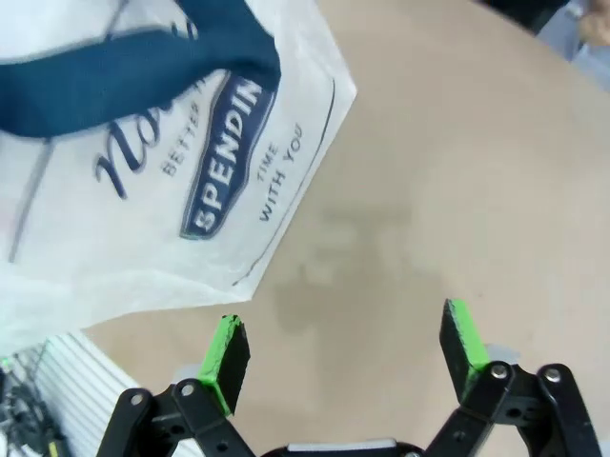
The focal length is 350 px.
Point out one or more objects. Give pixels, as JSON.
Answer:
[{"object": "bag", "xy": [115, 239]}]

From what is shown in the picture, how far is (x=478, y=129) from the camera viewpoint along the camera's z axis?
31.8cm

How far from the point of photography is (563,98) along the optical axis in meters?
0.296

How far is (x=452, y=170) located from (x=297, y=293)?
0.199 m

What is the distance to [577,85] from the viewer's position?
29.2 cm

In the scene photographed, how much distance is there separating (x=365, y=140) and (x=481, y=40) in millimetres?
201

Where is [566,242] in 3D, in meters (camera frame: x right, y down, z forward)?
(0.275, 0.003, 0.285)

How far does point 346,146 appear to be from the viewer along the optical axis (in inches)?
13.74

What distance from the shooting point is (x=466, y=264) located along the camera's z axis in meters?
0.310

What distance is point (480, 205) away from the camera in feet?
1.021

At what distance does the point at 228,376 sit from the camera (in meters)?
0.116

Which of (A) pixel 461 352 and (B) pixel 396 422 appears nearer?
(A) pixel 461 352

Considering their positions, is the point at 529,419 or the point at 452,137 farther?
the point at 452,137

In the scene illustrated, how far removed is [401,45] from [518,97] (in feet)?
0.479

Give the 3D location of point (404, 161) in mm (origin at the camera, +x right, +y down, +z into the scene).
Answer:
(105, -78, 333)

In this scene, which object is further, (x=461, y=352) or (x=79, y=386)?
(x=79, y=386)

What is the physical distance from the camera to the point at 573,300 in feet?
0.908

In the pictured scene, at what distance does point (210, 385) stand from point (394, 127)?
314 millimetres
